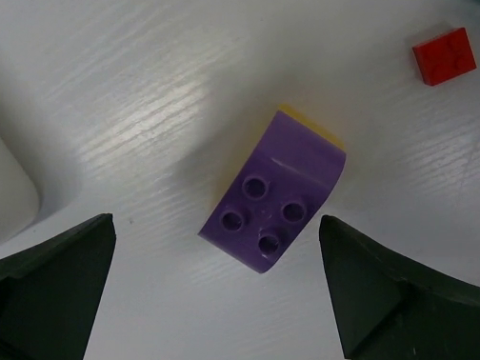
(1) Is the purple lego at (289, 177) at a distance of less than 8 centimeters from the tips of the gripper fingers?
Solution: Yep.
